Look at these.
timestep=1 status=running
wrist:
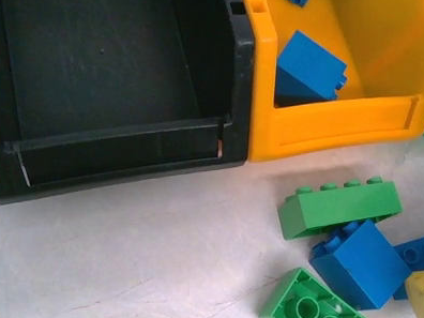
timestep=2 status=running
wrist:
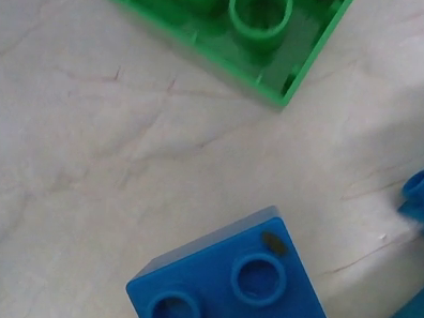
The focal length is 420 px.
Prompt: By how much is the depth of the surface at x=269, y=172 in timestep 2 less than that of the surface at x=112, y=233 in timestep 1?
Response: 11.2 centimetres.

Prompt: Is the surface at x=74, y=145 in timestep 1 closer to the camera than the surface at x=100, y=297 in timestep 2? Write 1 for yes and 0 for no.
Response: 0

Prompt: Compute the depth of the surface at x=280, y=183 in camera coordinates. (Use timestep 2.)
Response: Around 11.2 centimetres.

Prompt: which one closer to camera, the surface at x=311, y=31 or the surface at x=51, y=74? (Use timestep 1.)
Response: The surface at x=51, y=74.

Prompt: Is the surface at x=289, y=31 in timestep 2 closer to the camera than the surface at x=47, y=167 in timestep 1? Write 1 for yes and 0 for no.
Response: 1

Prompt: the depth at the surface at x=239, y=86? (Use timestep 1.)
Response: Around 19.9 centimetres.

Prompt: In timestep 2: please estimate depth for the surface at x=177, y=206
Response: Around 11.5 centimetres.

